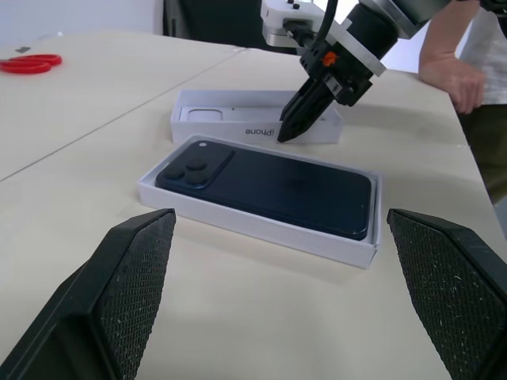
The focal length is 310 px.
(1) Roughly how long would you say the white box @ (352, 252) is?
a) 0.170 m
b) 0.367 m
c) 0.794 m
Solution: a)
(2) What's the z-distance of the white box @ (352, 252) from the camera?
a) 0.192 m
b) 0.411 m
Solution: a)
